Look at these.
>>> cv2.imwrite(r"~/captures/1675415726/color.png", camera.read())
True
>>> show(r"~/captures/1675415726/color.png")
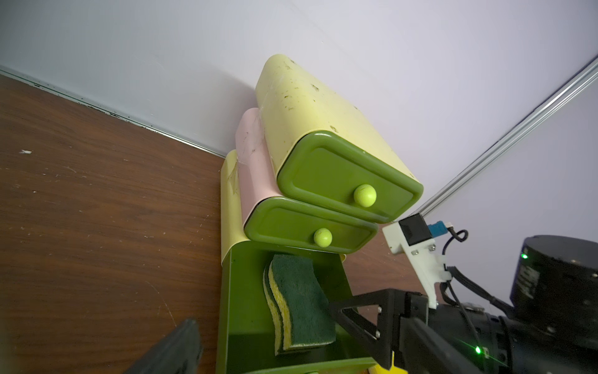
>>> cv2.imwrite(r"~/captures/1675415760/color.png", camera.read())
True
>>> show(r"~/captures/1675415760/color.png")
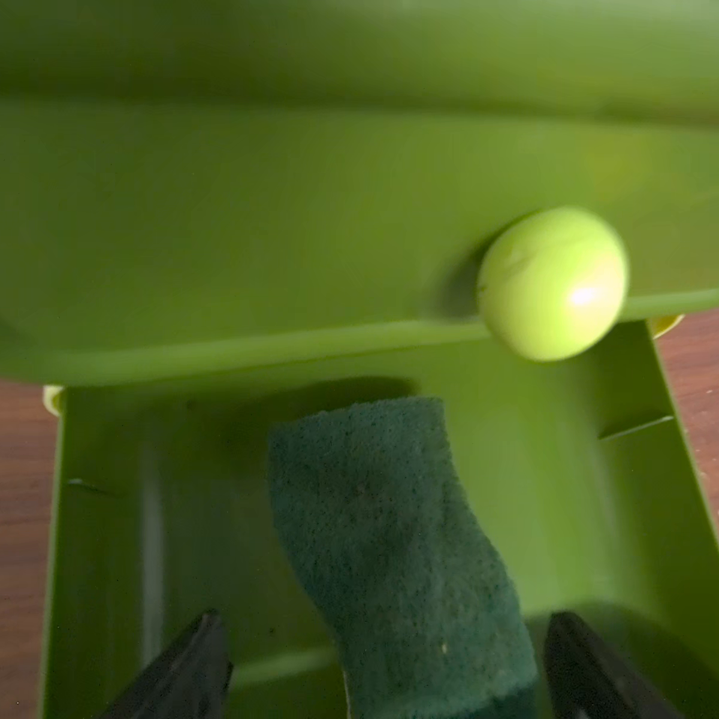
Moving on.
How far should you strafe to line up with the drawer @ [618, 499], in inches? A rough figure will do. My estimate is 4 inches to the right.
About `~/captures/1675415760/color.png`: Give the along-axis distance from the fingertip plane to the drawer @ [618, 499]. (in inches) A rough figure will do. That'd be 3 inches.
